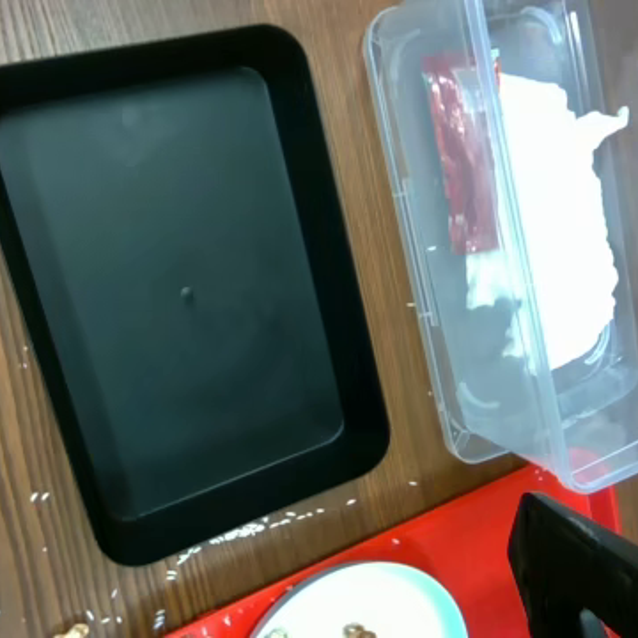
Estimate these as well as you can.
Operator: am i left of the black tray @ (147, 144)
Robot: nope
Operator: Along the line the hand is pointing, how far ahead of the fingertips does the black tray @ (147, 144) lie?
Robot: In the pointing direction, the distance still to close between the jaws and the black tray @ (147, 144) is 28.1 centimeters.
